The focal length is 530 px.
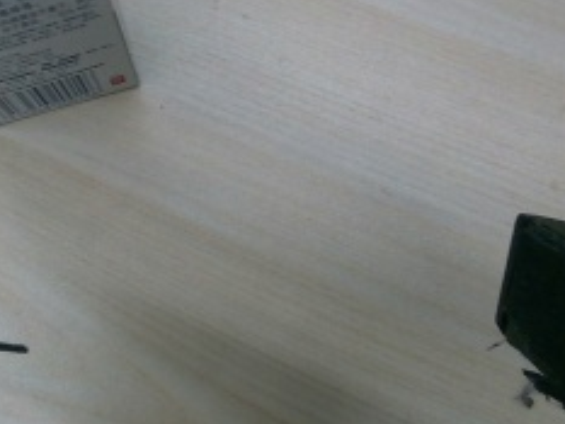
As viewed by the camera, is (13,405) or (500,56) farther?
(500,56)

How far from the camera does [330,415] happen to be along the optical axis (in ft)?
0.456

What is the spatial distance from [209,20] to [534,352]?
121 mm

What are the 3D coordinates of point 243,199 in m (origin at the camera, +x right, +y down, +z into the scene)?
(-0.011, -0.003, 0.147)

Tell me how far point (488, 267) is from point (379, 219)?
3.1 cm

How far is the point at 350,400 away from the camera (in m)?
0.140

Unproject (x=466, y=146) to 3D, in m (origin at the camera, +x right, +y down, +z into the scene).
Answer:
(0.050, -0.019, 0.158)

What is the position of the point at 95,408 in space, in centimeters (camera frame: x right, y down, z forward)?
(-4.8, 5.1, 13.2)

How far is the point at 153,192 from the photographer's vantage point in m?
0.145

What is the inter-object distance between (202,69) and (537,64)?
97 mm

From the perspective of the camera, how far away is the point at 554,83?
6.46 inches

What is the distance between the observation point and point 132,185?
14.4 cm

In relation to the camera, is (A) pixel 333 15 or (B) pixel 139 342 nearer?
(B) pixel 139 342

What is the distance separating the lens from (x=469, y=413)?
14.3 centimetres

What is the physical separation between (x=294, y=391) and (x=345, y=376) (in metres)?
0.014

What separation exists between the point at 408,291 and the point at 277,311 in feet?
0.115

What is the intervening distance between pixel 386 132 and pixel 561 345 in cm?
8.3

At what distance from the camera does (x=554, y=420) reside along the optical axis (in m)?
0.145

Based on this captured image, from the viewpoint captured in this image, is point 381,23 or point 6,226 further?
point 381,23

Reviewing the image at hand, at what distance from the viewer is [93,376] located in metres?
0.134

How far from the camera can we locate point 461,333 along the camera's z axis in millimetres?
147
